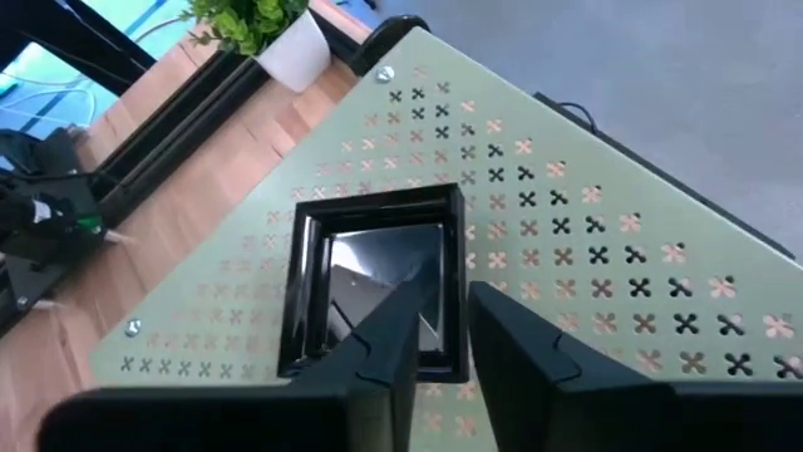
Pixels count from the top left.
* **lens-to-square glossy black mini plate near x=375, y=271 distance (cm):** 14.7
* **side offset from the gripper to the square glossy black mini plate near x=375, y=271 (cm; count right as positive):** -2.3
